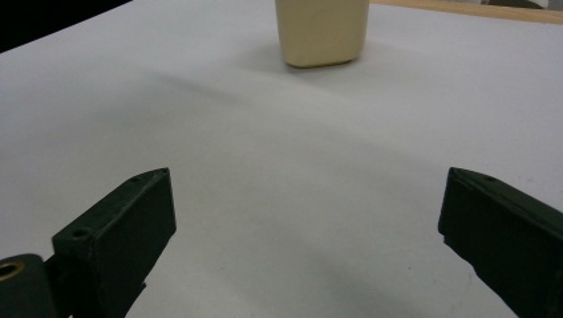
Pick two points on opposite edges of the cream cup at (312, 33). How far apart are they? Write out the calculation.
Real size ≈ 7.9 cm
Edges: (279, 33), (365, 33)
Size in pixels = 365 - 279 = 86 px
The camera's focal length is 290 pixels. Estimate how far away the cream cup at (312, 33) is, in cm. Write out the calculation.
Depth = focal length · real size / size in pixels = 290 · 7.9 / 86 = 26.6 cm
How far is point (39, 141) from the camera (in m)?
0.258
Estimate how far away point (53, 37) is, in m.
0.442
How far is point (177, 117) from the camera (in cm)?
25.9
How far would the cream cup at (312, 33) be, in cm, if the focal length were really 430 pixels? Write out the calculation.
Depth = focal length · real size / size in pixels = 430 · 7.9 / 86 = 39.5 cm
